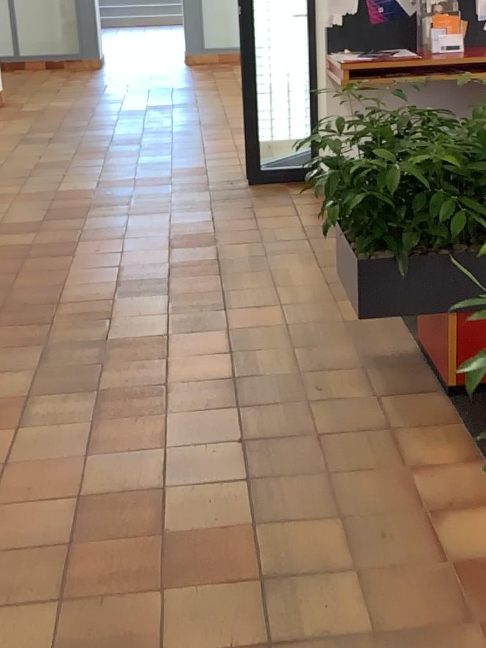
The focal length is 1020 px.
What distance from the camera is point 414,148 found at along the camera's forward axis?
326 cm

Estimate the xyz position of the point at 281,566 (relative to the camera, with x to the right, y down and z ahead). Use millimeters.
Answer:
(102, 628, 2750)

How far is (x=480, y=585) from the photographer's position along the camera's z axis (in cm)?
265

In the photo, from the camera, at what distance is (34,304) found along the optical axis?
4.67 meters

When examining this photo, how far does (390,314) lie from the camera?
3513mm

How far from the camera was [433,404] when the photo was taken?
139 inches

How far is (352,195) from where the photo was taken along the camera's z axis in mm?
3415

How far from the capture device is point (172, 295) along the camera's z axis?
471 cm

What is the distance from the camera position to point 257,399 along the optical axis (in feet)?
12.1

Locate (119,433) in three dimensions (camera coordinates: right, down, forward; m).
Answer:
(-0.41, 0.36, 3.49)

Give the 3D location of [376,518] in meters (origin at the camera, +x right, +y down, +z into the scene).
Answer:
(0.38, 0.54, 2.93)

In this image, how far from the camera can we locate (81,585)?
2719mm
